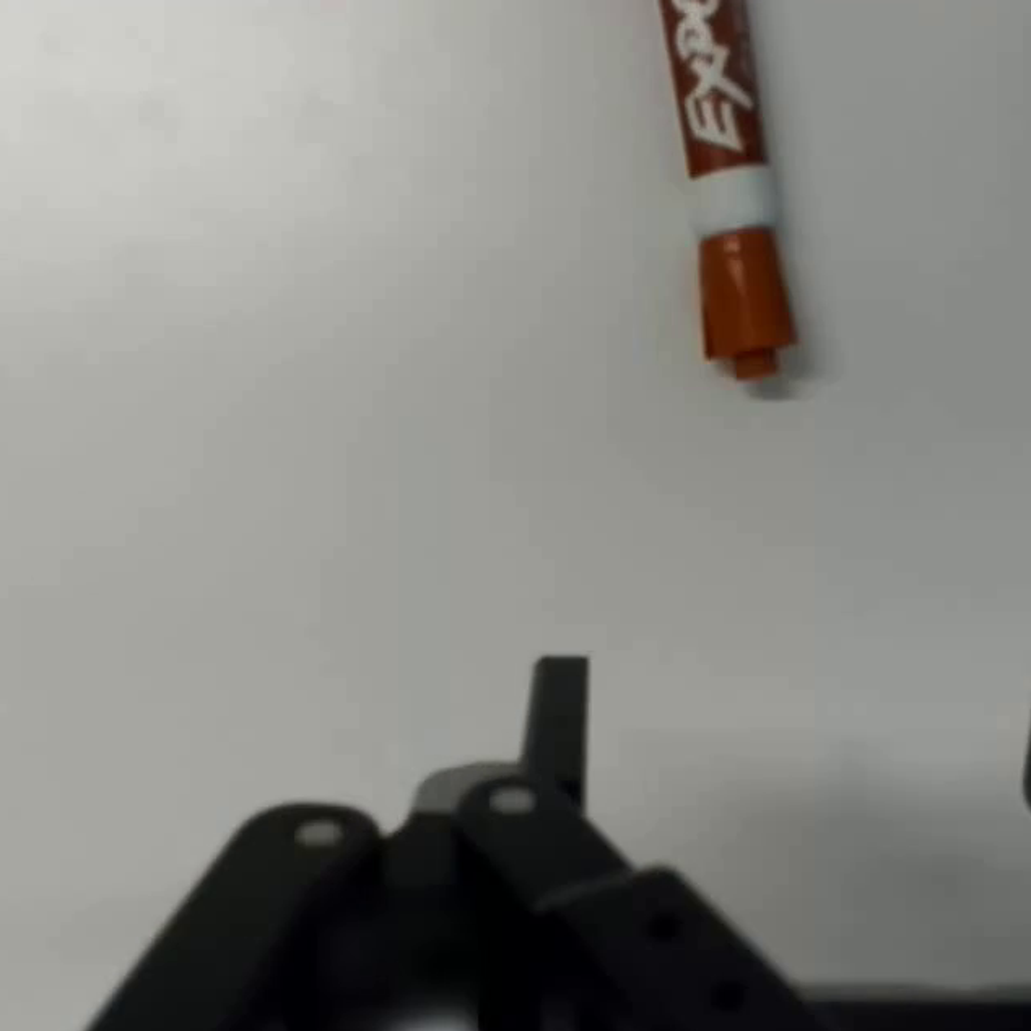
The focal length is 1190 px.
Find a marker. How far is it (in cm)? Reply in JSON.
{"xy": [750, 327], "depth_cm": 23.7}
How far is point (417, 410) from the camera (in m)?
0.25
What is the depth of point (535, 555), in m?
0.25
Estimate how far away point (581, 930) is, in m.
0.09
